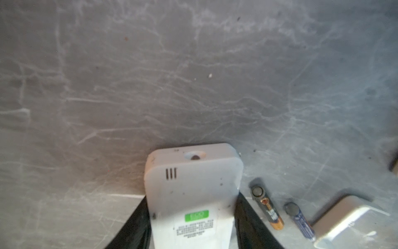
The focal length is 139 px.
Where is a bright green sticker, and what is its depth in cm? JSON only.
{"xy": [196, 215], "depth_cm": 8.5}
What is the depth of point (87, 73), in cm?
7.0
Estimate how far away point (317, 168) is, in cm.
10.4
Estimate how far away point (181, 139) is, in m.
0.087
